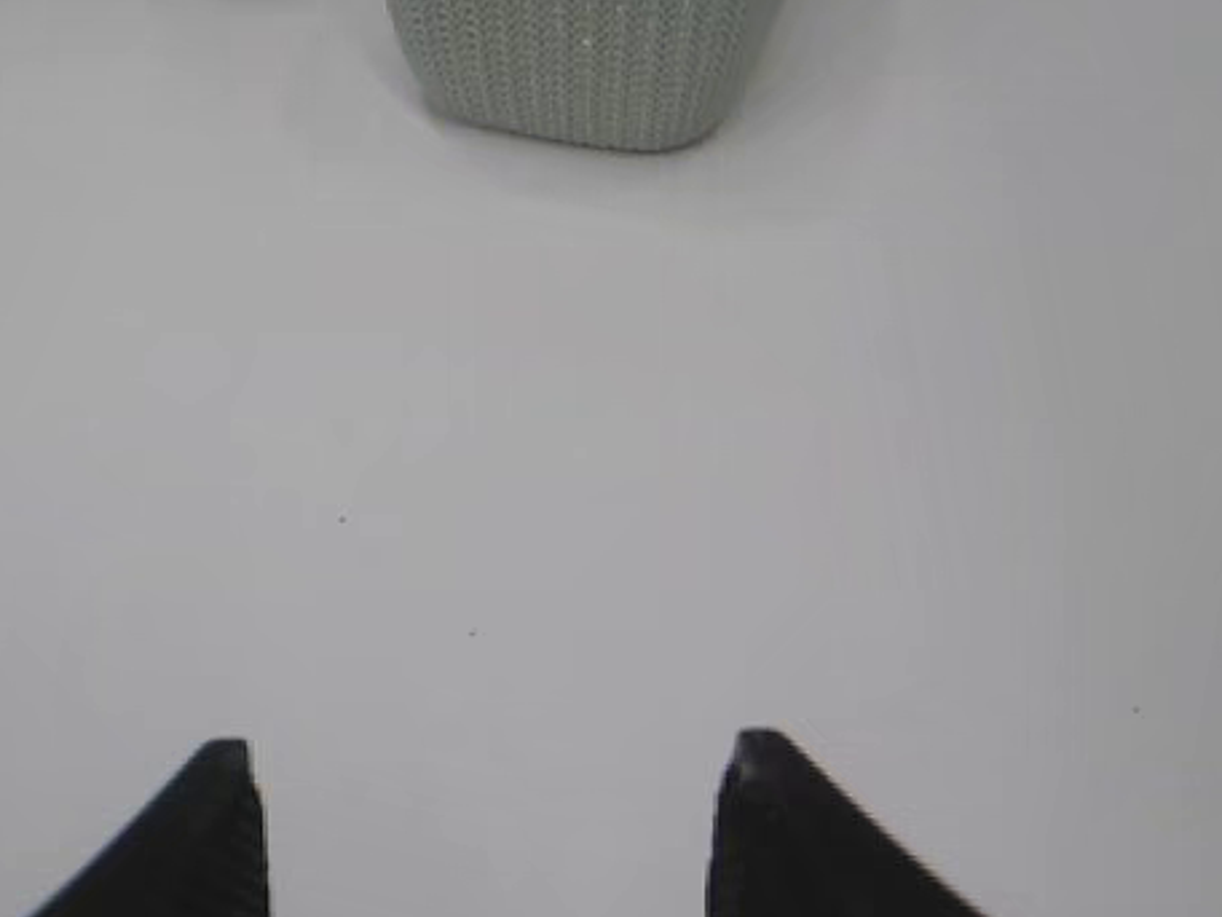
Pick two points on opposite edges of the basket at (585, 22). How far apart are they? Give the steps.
Actual size ≈ 13.5 cm
Opposite edges: (395, 28), (770, 28)
Size in pixels = 770 − 395 = 375 px
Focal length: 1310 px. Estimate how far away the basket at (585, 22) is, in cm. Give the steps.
Distance = focal length × actual size / size in pixels = 1310 × 13.5 / 375 = 47.2 cm
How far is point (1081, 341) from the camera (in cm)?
44.1
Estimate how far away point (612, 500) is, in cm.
40.9
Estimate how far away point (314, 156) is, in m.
0.51
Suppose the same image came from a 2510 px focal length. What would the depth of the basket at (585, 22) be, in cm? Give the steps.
Distance = focal length × actual size / size in pixels = 2510 × 13.5 / 375 = 90.4 cm
